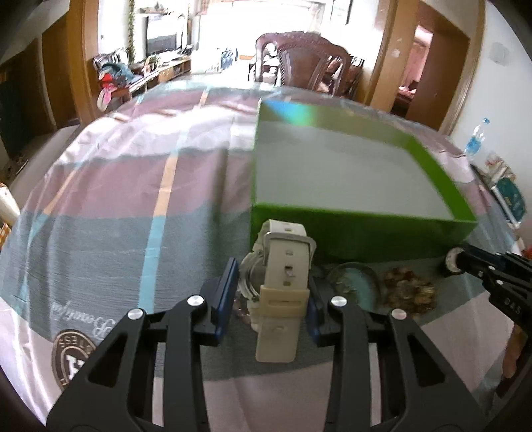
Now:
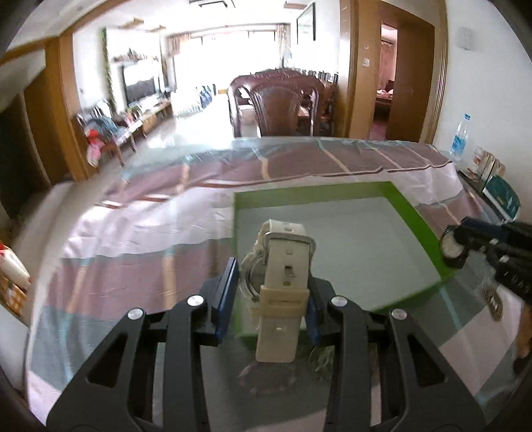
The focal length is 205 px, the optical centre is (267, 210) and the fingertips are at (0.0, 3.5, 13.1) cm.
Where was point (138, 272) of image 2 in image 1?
[135, 171]
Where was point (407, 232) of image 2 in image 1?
[426, 182]
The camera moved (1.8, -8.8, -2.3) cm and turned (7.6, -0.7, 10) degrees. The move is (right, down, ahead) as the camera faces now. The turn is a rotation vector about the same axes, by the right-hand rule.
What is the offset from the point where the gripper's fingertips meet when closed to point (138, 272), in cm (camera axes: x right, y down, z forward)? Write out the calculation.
Match in image 1: (135, 171)
Lens distortion: too large to triangulate
Depth by eye ≈ 26.5 cm
Right of the camera ≈ -20.2 cm
Down from the camera ≈ 9.7 cm
Offset = (right, down, depth) - fingertips = (-20.2, 9.7, 26.5) - (0.0, 3.5, 13.1) = (-20.2, 6.2, 13.4) cm
Would the fingertips close on that exact spot? no
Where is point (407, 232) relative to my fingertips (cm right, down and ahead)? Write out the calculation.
Match in image 1: (426, 182)
Lens distortion: too large to triangulate
Depth by eye ≈ 27.4 cm
Right of the camera ≈ 22.8 cm
Down from the camera ≈ 3.6 cm
Offset = (right, down, depth) - fingertips = (22.8, 3.6, 27.4) - (0.0, 3.5, 13.1) = (22.8, 0.1, 14.3) cm
Would the fingertips close on that exact spot? no
